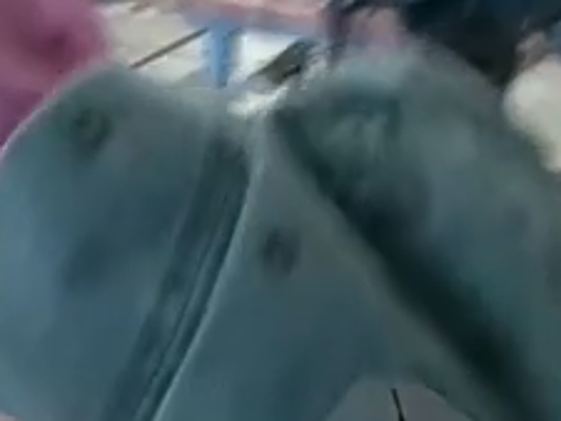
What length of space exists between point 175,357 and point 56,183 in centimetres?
4.5

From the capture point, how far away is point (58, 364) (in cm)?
17.9

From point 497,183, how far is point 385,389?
90 mm

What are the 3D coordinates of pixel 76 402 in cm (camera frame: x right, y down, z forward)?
(-4.5, 4.3, 17.9)

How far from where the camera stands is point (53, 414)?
181 mm

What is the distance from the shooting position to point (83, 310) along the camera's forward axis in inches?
6.96

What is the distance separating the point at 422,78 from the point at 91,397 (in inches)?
4.06

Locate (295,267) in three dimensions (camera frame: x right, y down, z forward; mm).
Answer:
(3, 12, 162)

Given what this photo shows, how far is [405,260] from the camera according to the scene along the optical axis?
0.567 feet

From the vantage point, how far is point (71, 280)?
17.7 centimetres

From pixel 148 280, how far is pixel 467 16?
1.349 ft

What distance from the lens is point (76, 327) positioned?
17.8 centimetres

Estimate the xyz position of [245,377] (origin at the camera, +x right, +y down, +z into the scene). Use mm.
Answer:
(-7, 34, 161)

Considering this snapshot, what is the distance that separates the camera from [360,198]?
17.4 centimetres

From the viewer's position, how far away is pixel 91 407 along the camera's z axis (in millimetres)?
178

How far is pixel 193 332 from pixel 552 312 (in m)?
0.079

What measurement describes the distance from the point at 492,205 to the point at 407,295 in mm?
27

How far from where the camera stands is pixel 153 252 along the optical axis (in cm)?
17.3
